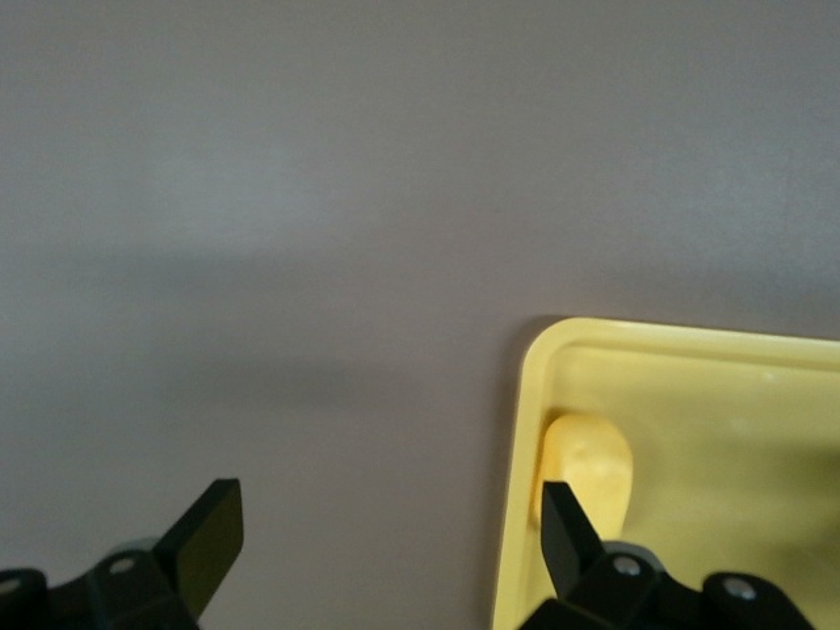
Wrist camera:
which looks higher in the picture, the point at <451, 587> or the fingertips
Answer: the fingertips
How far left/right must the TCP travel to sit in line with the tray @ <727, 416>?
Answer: right by 20.8 cm
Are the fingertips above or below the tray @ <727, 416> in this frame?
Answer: below
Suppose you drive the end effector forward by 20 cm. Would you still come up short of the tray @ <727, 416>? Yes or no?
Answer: no
